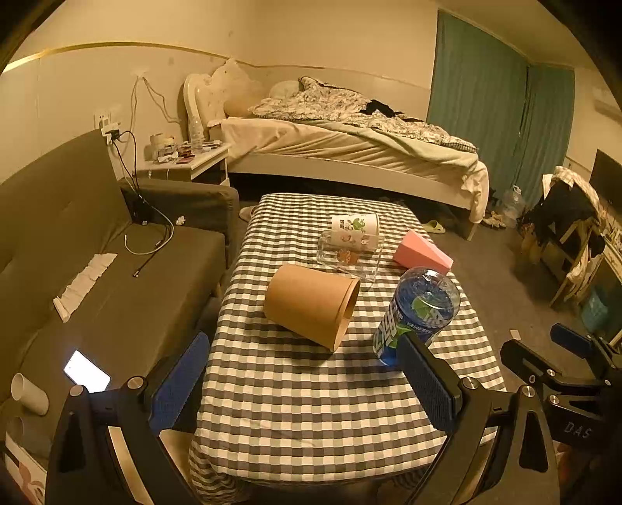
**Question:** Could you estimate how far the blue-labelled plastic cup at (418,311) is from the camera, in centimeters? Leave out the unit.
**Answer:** 20.4

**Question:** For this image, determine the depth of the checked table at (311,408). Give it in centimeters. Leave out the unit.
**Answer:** 21.6

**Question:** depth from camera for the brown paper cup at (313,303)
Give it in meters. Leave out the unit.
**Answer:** 0.239

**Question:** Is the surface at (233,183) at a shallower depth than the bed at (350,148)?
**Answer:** no

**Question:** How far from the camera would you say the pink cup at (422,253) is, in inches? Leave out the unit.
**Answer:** 14.1

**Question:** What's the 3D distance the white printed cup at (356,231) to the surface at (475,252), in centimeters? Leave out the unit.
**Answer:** 158.3

